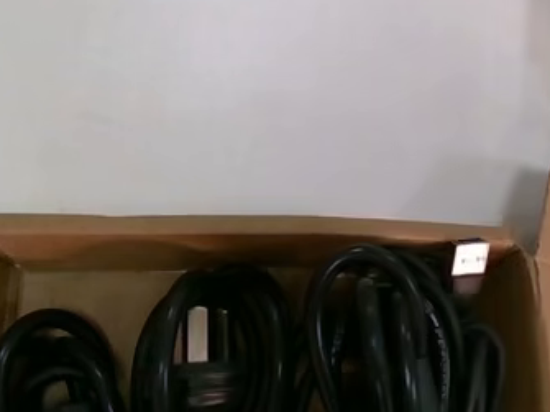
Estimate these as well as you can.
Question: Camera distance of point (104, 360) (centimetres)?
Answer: 22.3 cm from the camera.

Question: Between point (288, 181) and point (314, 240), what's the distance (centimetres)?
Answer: About 5.1 cm.

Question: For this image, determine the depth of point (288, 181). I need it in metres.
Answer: 0.267 m, roughly.

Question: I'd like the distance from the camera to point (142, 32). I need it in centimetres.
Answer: Somewhere near 27.3 cm.

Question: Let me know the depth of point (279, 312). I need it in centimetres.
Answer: Estimated at 21.0 cm.

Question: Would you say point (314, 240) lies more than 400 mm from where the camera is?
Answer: No.

